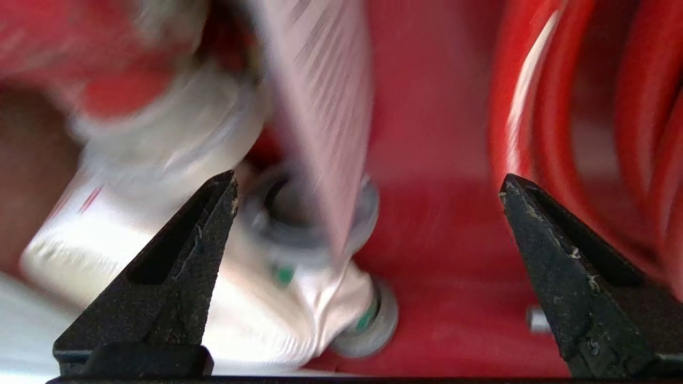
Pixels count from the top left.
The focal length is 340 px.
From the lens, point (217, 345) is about 320 millimeters away.
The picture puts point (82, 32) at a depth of 119 millimeters.
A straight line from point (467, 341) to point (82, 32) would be 464 millimeters long.
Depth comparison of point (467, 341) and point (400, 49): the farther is point (467, 341).
